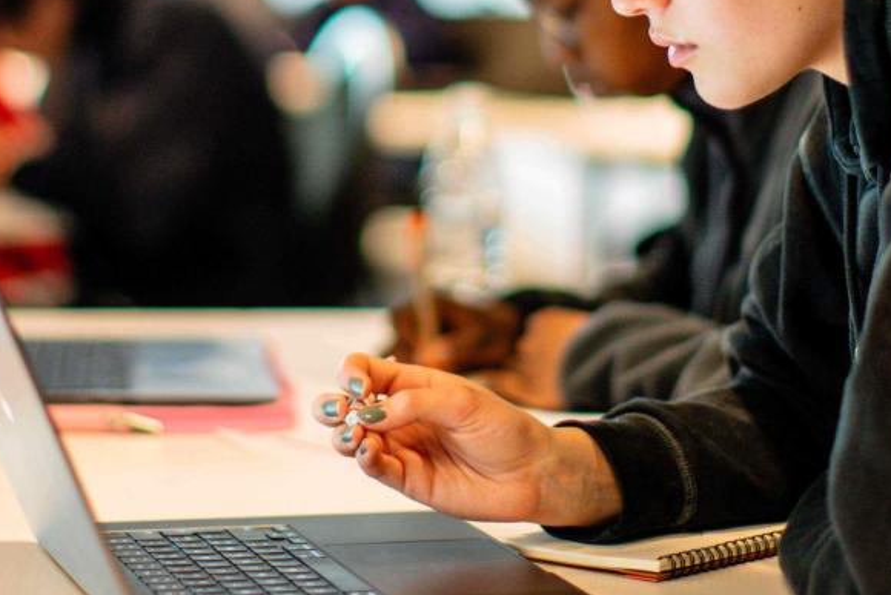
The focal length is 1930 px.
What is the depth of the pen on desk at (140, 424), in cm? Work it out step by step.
Opposite edges: (110, 419), (164, 426)
Real span ~ 4.4 cm
Span in pixels = sqrt((164 - 110)**2 + (426 - 419)**2) = 54 px
Depth = focal length * real span / span in pixels = 1930 * 4.4 / 54 = 157.3 cm
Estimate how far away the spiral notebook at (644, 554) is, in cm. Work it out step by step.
Opposite edges: (508, 544), (782, 538)
Real span ~ 17.2 cm
Span in pixels = sqrt((782 - 508)**2 + (544 - 538)**2) = 274 px
Depth = focal length * real span / span in pixels = 1930 * 17.2 / 274 = 121.2 cm
